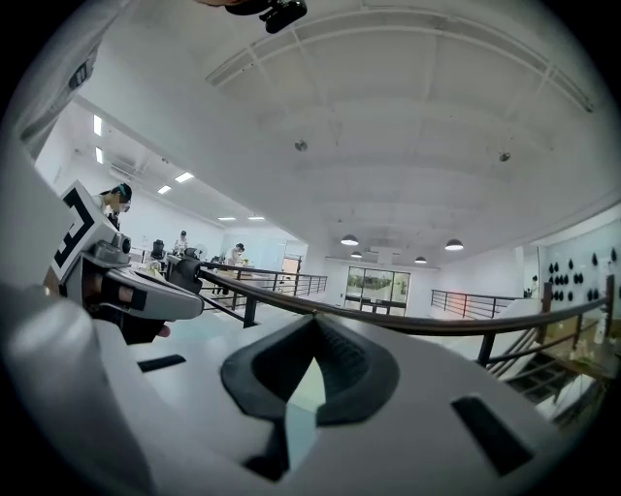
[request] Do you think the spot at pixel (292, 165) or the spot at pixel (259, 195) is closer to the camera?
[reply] spot at pixel (259, 195)
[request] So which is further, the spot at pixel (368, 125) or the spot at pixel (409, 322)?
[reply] spot at pixel (368, 125)
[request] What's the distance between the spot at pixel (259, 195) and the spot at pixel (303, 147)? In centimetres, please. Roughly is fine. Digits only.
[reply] 143
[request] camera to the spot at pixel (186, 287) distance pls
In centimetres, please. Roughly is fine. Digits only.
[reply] 89
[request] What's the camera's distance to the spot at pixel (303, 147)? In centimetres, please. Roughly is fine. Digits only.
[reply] 189
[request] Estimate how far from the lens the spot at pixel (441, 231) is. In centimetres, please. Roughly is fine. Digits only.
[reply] 446
